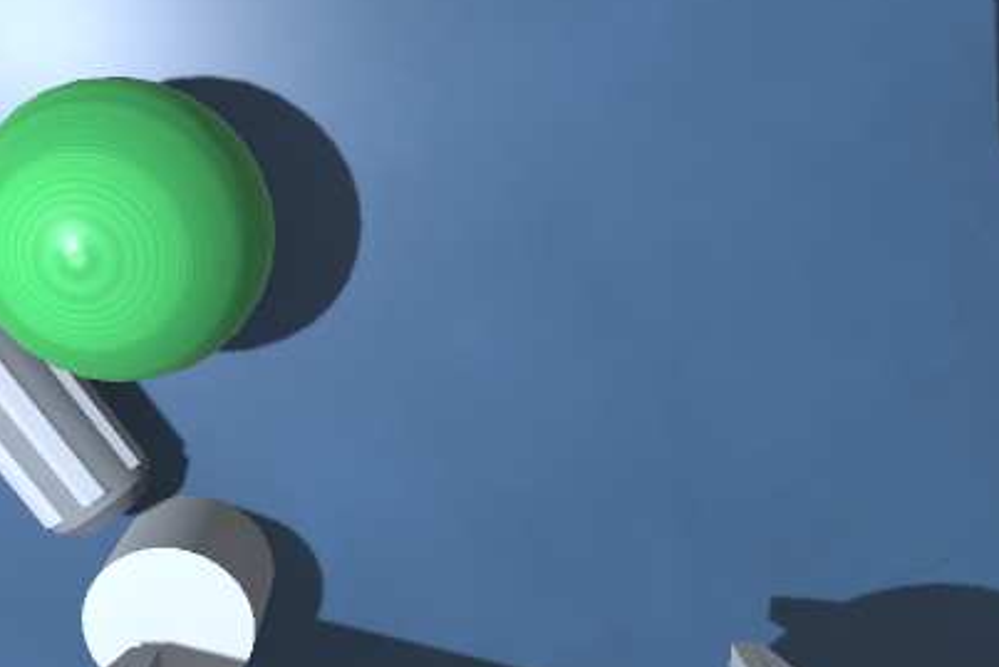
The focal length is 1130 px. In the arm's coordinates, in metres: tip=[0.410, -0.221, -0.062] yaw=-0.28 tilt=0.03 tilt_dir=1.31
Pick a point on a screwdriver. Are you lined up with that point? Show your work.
Screwdriver: pixel (1, 383)
Spot straight below the gripper: (445, 588)
Offset right in the image: about -0.067 m
Offset up in the image: about 0.045 m
Image right, in the arm's axes = (cos(yaw), sin(yaw)) = (cos(-0.28), sin(-0.28)) = (0.961, -0.276)
Image up, in the arm's axes = (-sin(yaw), cos(yaw)) = (0.276, 0.961)
Move = offset right * image right + offset up * image up = -0.067 * (0.961, -0.276) + 0.045 * (0.276, 0.961) = (-0.052, 0.062) m
Target = tip + move = (0.410, -0.221) + (-0.052, 0.062) = (0.358, -0.159) m
Distance to move = sqrt((-0.052)^2 + 0.062^2) = 0.081 m
Lined up (within 0.02 m)? 0.081 >= 0.02, so no
